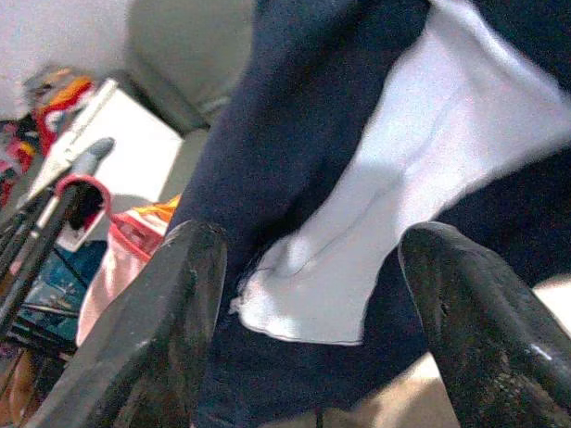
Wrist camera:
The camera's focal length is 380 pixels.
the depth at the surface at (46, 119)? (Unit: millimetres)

1281 millimetres

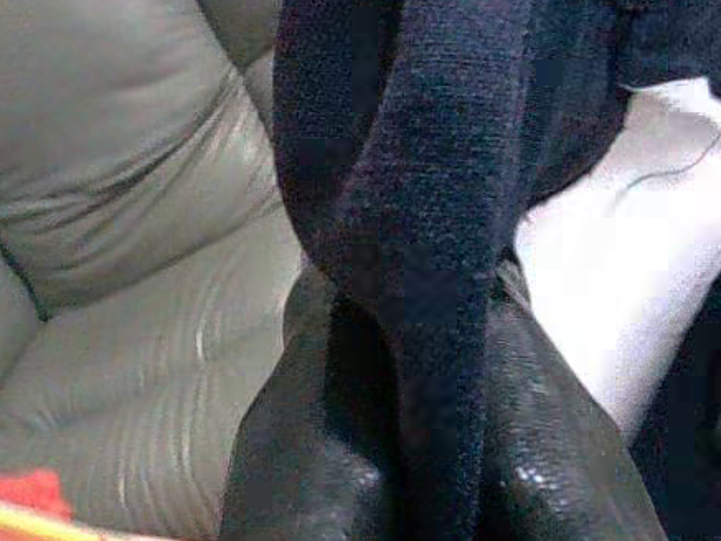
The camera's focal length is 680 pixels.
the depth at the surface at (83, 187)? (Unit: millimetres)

989 millimetres

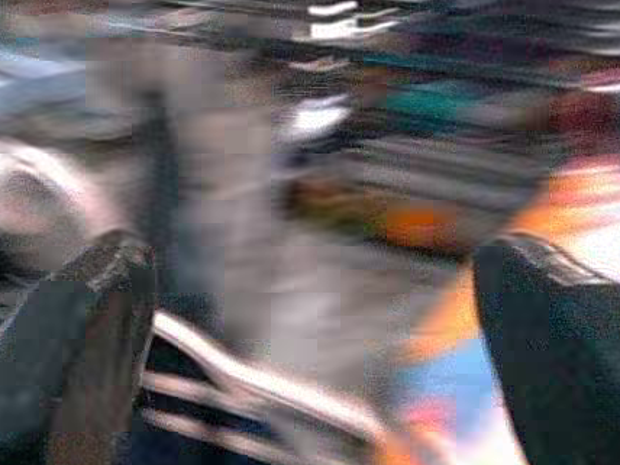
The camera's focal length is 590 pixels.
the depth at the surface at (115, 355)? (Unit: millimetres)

76 millimetres

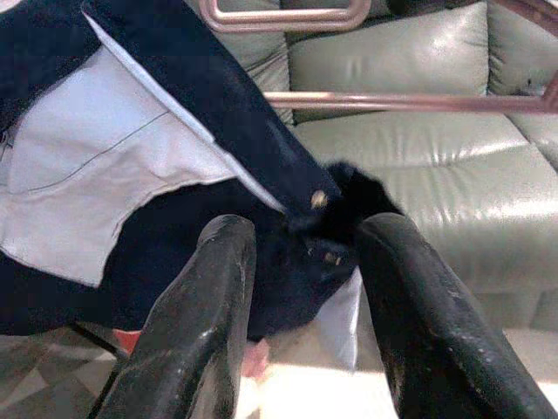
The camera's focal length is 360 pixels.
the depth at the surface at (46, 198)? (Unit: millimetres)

258 millimetres

